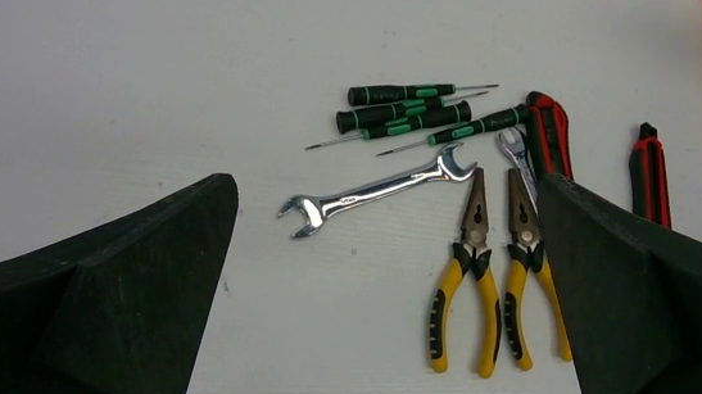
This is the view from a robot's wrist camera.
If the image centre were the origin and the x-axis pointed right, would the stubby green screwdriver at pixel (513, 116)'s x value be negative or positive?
positive
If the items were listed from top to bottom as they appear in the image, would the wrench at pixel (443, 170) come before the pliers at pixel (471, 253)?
yes
